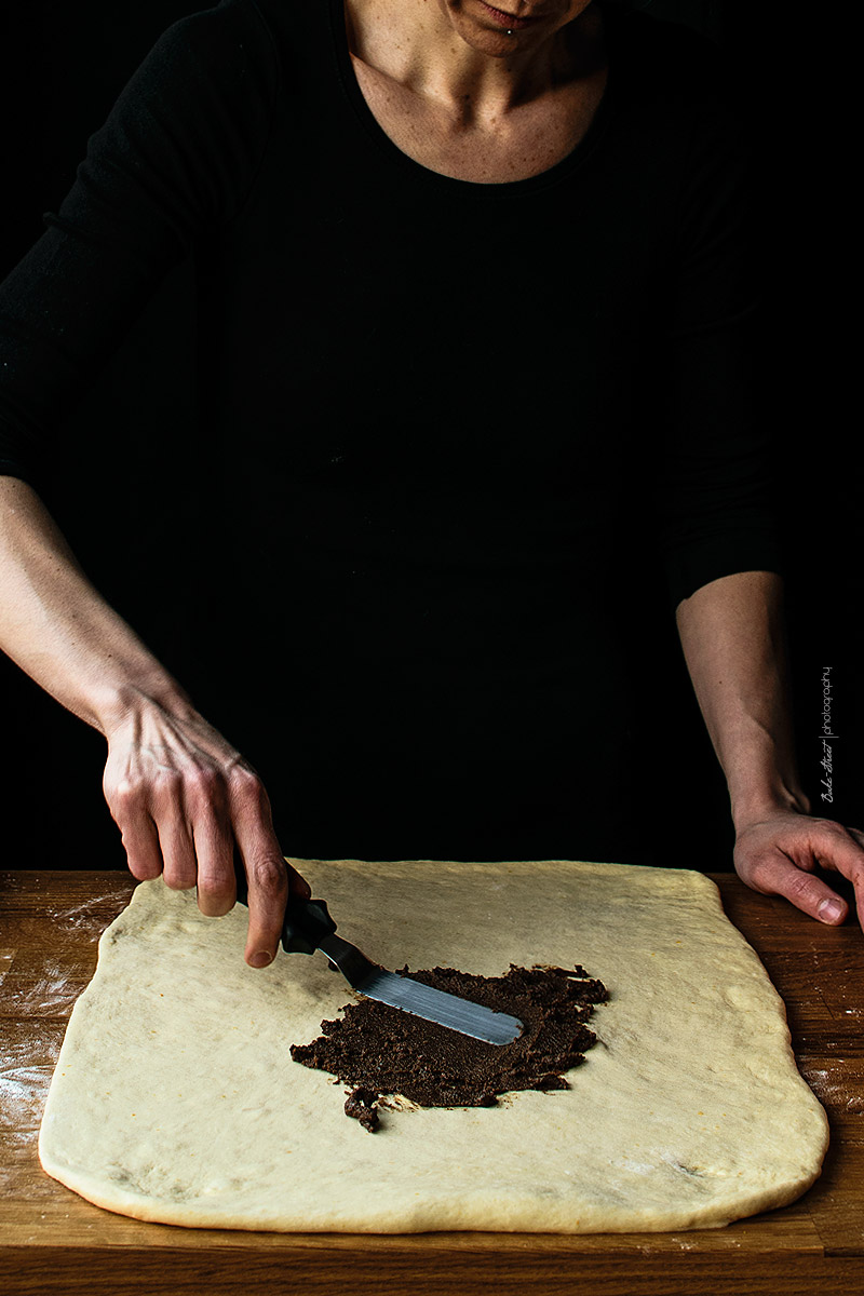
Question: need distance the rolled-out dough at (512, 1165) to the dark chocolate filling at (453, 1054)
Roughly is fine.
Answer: 101mm

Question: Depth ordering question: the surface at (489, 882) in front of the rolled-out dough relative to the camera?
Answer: no

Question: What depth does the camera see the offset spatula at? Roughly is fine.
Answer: 1158mm

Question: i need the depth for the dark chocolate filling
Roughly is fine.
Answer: 1104mm

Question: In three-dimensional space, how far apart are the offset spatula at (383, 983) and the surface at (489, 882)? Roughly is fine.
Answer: 193mm

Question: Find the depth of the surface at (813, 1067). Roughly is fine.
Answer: 1136mm

